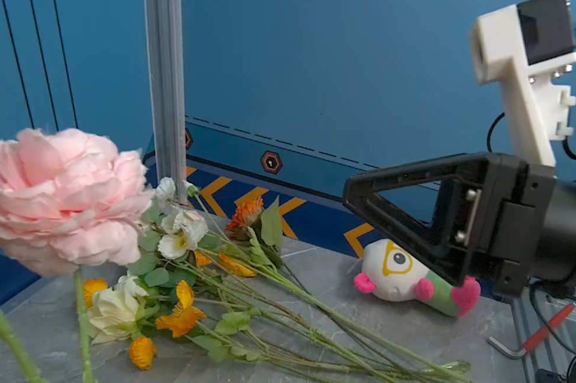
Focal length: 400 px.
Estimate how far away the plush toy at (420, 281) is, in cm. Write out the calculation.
Physical size ≈ 18.9 cm
Edges: (362, 261), (477, 301)
Apparent size = √((477 − 362)² + (301 − 261)²) = 122 px
Distance from the camera = focal length × physical size / apparent size = 400 × 18.9 / 122 = 62.0 cm
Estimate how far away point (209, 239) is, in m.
0.646
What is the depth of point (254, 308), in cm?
55.0
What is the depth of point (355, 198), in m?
0.224
